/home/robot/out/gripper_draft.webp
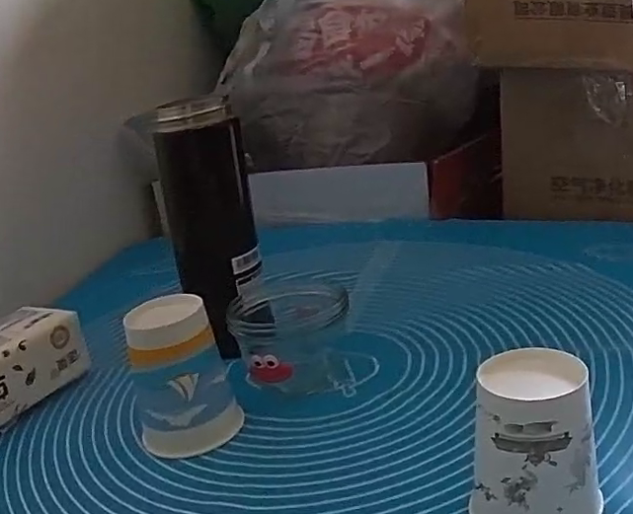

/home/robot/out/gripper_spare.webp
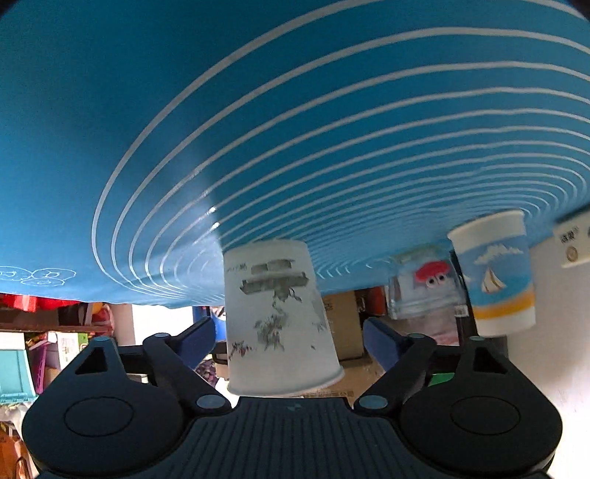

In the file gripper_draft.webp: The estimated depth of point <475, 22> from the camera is 70 cm.
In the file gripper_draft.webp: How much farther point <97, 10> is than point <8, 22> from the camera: 14 cm.
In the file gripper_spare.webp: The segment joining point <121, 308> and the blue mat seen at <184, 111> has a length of 193 cm.
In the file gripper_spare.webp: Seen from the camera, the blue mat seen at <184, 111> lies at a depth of 6 cm.
